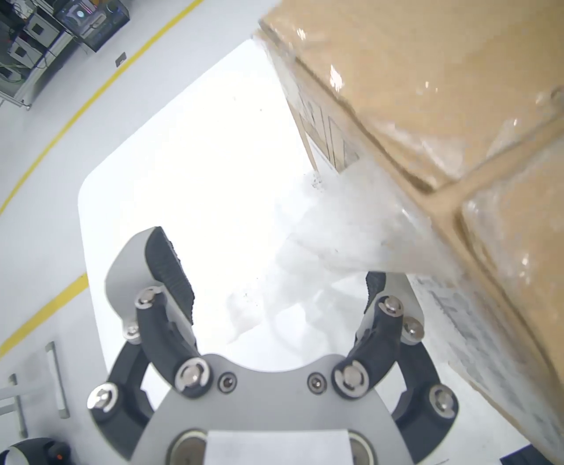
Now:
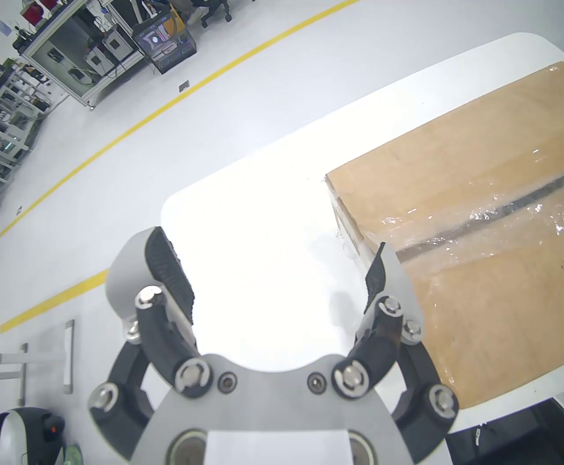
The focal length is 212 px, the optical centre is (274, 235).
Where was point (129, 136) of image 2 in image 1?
[70, 128]
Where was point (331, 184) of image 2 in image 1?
[272, 40]
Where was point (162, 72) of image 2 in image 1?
[95, 49]
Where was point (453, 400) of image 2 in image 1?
on the gripper
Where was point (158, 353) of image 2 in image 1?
on the gripper
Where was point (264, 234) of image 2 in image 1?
[210, 203]
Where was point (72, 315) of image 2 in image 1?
[51, 336]
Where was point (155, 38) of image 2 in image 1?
[80, 13]
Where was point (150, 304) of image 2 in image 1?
on the gripper
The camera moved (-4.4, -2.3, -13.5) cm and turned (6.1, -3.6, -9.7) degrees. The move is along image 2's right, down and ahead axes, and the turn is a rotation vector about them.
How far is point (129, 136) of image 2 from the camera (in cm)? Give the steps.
Same point in image 1: (70, 128)
Lens distortion: too large to triangulate
Estimated depth ≈ 206.0 cm
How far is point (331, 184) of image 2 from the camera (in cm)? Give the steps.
Same point in image 1: (272, 40)
Lens distortion: too large to triangulate
Estimated depth ≈ 24.1 cm
